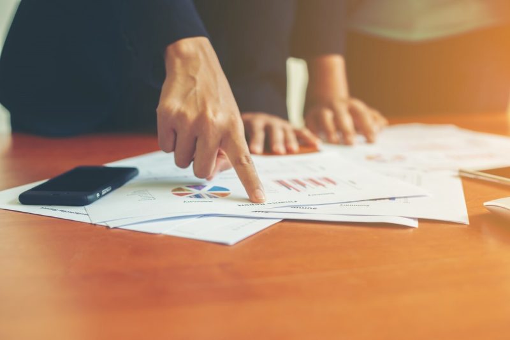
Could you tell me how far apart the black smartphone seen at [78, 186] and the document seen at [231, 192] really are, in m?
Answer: 0.131 m
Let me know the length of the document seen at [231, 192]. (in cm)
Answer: 30.6 cm
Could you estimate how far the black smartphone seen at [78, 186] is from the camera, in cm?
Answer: 57.8 cm
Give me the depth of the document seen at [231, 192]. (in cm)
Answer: 59.2 cm
